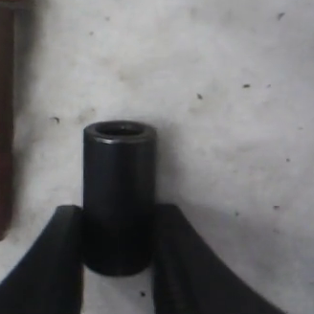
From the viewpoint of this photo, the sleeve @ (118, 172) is ten centimetres away.
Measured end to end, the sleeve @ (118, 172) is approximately four centimetres.
